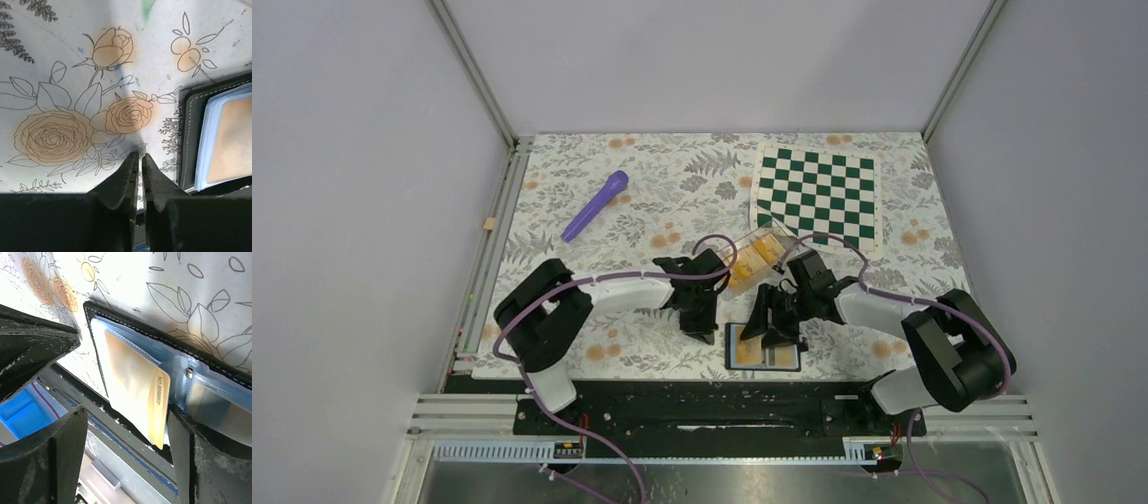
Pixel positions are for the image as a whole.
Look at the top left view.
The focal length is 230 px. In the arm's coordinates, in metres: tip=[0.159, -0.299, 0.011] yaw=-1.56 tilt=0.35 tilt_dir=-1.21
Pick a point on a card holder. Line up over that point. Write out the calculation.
Card holder: at (191, 120)
Where the gripper would land: (138, 154)
Gap right in the picture ≈ 0.031 m
Gap up in the picture ≈ 0.028 m
Picture right, in the arm's axes = (cos(yaw), sin(yaw)) = (cos(-1.56), sin(-1.56)) = (0.011, -1.000)
Picture up, in the arm's axes = (-sin(yaw), cos(yaw)) = (1.000, 0.011)
Move = gap right × picture right + gap up × picture up = 0.031 × (0.011, -1.000) + 0.028 × (1.000, 0.011) = (0.028, -0.031) m
Goal = tip + move = (0.159, -0.299) + (0.028, -0.031) = (0.187, -0.330) m
Length of the move = √(0.028² + (-0.031)²) = 0.042 m
Already lined up (within 0.02 m)? 0.042 ≥ 0.02, so no
